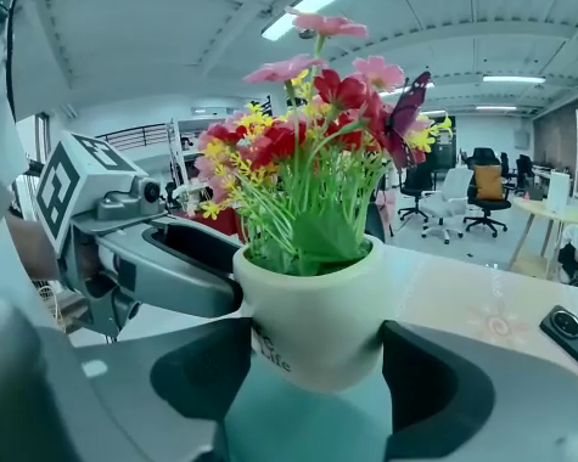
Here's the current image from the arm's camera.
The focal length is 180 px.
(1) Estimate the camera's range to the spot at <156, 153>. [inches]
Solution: 261.5 in from the camera.
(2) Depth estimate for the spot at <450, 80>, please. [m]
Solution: 2.415 m or so.
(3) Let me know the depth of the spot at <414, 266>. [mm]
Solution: Around 334 mm.
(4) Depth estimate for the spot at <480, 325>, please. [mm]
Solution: Roughly 159 mm from the viewpoint.
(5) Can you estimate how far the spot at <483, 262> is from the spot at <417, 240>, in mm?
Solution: Roughly 817 mm.
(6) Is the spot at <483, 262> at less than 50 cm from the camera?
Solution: nope
